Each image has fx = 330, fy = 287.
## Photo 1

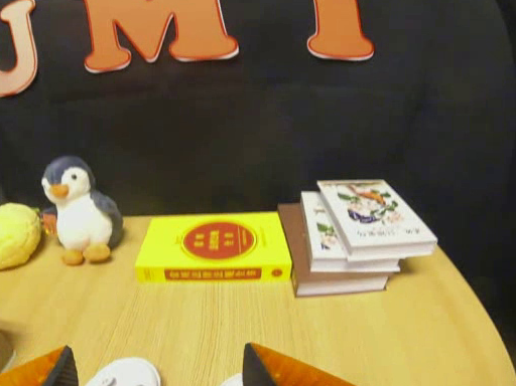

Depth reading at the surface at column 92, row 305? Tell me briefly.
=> Approximately 466 mm.
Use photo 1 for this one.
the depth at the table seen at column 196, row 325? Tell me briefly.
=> Roughly 443 mm from the viewpoint.
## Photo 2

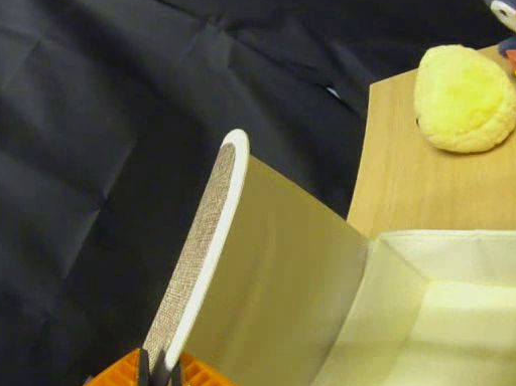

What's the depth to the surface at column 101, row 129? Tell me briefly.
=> Estimated at 680 mm.
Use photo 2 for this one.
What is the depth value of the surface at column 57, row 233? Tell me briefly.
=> Estimated at 625 mm.
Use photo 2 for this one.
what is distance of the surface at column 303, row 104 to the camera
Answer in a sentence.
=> It's 899 mm away.
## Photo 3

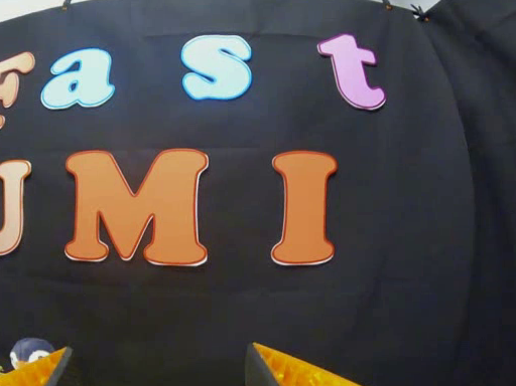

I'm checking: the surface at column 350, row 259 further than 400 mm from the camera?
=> Yes
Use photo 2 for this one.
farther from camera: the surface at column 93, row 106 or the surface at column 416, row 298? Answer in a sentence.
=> The surface at column 93, row 106 is farther.
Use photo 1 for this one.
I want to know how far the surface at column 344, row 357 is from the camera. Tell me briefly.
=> 387 mm, roughly.
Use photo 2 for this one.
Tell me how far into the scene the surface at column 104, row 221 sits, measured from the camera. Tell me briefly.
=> 682 mm.
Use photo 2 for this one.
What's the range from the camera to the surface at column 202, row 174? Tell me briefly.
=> 814 mm or so.
